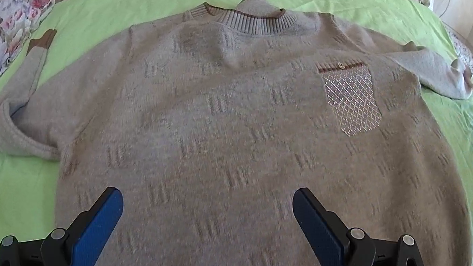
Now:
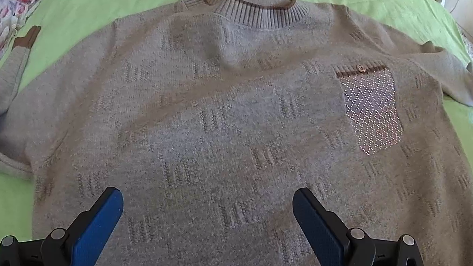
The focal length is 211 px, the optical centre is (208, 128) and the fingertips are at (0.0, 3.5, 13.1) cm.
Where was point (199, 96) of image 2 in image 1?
[206, 87]
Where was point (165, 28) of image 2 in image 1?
[176, 34]
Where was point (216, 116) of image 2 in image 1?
[220, 102]
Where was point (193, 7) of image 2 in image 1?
[199, 17]
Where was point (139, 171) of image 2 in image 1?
[159, 144]
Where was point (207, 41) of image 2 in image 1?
[211, 45]
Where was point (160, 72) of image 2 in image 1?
[173, 70]
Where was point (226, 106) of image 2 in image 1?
[228, 94]
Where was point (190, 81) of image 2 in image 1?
[197, 77]
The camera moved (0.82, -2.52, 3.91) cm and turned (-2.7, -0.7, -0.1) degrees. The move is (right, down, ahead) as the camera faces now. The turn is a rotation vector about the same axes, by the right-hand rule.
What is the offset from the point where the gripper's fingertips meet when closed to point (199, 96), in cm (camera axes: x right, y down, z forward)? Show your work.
Match in image 1: (206, 87)
Lens distortion: small
Corrected for the turn = (206, 87) rotated by (2.7, 0.7, 0.1) degrees = (209, 77)
Shift in y = 77 − 96 = -19 px
Pixels from centre = 77 − 128 = -51 px
Depth = (focal length × move down − pixels from centre × move ahead) / shift = (211 × (-2.52) − (-51) × 3.91) / (-19) = (-531.72 − (-199.41)) / (-19) = -332.31 / (-19) = 17.5 cm
Right of the camera = (x − centre x) × depth / focal length = (199 − 208) × 17.5 / 211 = -0.7 cm
Down from the camera = (y − centre y) × depth / focal length = (96 − 128) × 17.5 / 211 = -2.7 cm
From the fingertips = (right, down, depth) − fingertips = (-0.7, -2.7, 17.5) − (0.0, 3.5, 13.1) = (-0.7, -6.2, 4.4) cm
If I closed now, would that point be between the fingertips? no
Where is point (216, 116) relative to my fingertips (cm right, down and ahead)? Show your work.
Match in image 1: (220, 102)
Lens distortion: small
Corrected for the turn = (220, 102) rotated by (2.7, 0.7, 0.1) degrees = (223, 92)
Shift in y = 92 − 116 = -24 px
Pixels from centre = 92 − 128 = -36 px
Depth = (focal length × move down − pixels from centre × move ahead) / shift = (211 × (-2.52) − (-36) × 3.91) / (-24) = (-531.72 − (-140.76)) / (-24) = -390.96 / (-24) = 16.3 cm
Right of the camera = (x − centre x) × depth / focal length = (216 − 208) × 16.3 / 211 = 0.6 cm
Down from the camera = (y − centre y) × depth / focal length = (116 − 128) × 16.3 / 211 = -0.9 cm
From the fingertips = (right, down, depth) − fingertips = (0.6, -0.9, 16.3) − (0.0, 3.5, 13.1) = (0.6, -4.4, 3.2) cm
If I closed now, would that point be between the fingertips? no
